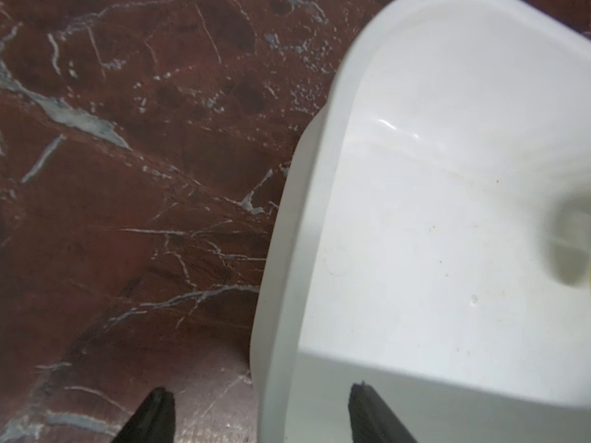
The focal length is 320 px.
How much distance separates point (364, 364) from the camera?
6.08 inches

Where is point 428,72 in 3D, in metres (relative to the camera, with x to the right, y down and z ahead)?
(0.049, -0.052, 0.127)

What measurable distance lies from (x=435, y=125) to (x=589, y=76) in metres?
0.053

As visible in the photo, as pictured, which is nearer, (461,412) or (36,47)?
(36,47)

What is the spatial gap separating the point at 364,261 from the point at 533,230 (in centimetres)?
10.5

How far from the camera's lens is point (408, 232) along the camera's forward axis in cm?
16.5

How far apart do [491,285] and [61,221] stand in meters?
0.203

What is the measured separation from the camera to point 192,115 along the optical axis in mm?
132

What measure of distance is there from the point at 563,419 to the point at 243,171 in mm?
215

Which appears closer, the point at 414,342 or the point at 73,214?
the point at 73,214

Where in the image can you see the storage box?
[305, 188]

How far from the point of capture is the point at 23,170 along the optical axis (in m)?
0.109

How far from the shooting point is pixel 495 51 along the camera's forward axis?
0.375 feet

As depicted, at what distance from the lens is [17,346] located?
0.107m

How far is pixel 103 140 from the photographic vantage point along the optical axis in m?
0.119

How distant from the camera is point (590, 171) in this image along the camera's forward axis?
0.556ft

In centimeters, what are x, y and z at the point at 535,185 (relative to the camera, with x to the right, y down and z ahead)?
(12.6, -1.8, 18.9)

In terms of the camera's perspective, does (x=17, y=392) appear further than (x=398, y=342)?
No
